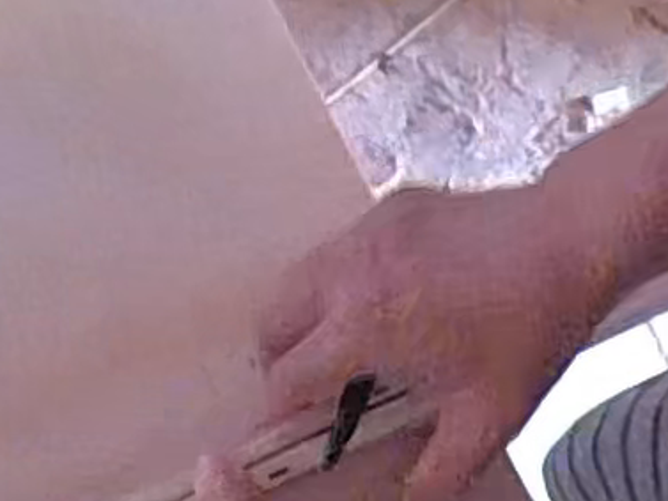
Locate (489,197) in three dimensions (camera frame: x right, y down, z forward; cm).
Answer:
(5.9, -2.0, 45.4)

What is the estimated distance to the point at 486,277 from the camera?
44.3 centimetres

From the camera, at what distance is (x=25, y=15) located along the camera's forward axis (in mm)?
581

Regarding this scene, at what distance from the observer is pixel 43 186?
22.50 inches

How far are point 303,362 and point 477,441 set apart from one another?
2.98 inches

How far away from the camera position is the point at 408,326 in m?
0.452

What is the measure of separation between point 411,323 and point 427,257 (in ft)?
0.085

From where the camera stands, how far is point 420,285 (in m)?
0.450

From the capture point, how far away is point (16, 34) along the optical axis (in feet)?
1.903

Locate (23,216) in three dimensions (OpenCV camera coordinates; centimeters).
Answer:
(-15.3, -1.7, 56.7)

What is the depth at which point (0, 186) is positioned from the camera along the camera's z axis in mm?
566

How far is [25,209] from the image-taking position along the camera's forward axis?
1.862 ft

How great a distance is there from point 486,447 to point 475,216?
0.088 meters

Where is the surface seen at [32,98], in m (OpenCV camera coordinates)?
(-0.151, -0.076, 0.577)

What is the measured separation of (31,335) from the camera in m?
0.555
